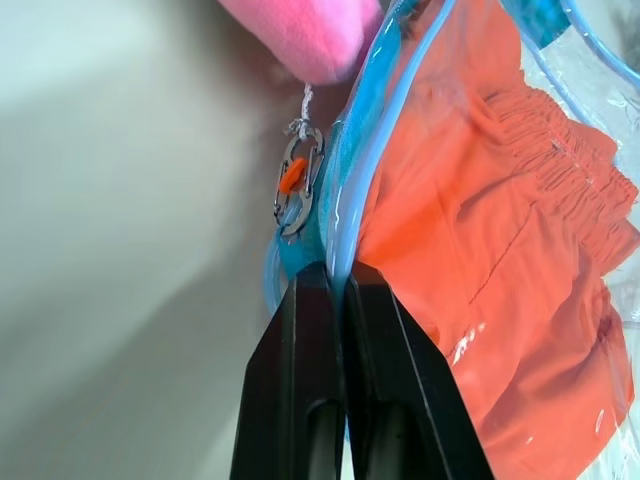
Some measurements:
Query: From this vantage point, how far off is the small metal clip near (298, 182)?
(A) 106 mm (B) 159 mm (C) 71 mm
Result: (A)
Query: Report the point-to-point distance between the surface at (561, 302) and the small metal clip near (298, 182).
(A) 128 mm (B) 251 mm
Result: (A)
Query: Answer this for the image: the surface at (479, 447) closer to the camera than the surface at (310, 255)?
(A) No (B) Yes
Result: (B)
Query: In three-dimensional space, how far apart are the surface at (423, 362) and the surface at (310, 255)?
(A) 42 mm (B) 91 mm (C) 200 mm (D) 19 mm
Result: (A)
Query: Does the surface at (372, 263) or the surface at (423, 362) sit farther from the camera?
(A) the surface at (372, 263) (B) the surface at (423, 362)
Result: (A)
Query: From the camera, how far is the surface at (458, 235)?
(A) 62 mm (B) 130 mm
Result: (B)
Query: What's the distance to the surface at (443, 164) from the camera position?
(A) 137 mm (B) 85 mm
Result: (A)
